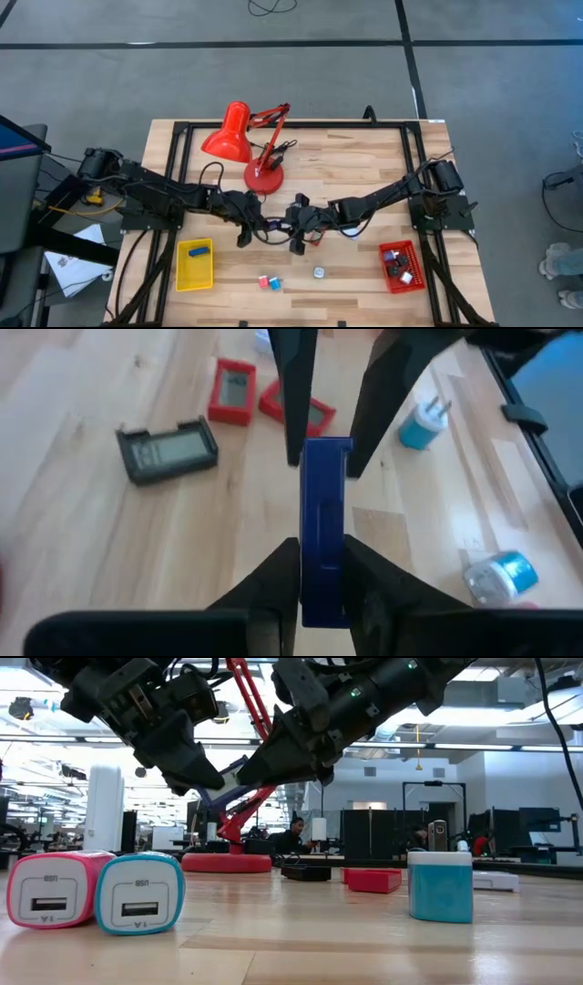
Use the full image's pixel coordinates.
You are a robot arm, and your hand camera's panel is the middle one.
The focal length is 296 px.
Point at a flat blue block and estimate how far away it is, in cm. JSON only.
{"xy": [325, 523], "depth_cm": 9.5}
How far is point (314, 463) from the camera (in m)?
0.09
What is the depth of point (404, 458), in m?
0.28
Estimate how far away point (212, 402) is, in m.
0.24
